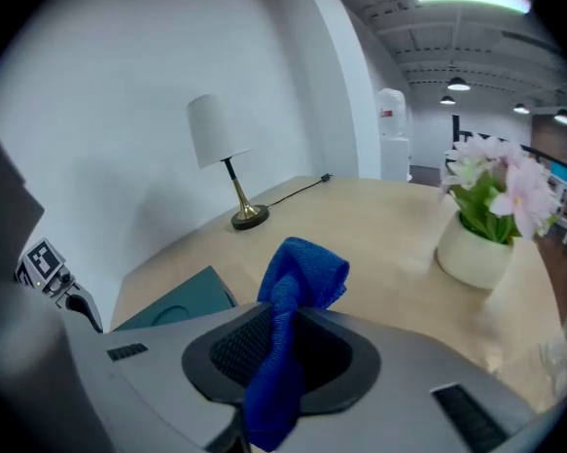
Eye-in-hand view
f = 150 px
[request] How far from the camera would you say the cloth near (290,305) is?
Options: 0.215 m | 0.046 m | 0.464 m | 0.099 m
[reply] 0.099 m
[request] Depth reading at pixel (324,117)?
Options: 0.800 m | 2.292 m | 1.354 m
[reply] 0.800 m
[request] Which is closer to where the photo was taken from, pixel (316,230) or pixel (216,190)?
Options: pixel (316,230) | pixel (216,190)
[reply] pixel (316,230)
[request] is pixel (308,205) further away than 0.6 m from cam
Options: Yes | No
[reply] No
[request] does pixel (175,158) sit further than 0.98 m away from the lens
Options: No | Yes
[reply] No
